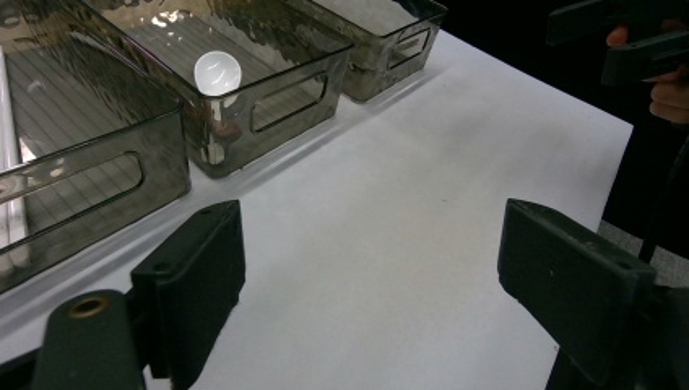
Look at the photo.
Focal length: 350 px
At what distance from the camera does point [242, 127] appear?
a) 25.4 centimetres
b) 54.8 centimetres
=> a
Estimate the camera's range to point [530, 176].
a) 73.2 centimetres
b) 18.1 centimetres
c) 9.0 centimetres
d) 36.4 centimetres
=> d
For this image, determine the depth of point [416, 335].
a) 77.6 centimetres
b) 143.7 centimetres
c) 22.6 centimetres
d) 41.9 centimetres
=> c
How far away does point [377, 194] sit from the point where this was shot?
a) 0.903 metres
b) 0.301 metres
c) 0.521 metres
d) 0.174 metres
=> b
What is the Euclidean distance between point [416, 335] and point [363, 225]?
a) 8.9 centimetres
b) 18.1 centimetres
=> a
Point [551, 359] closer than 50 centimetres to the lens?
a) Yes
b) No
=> a
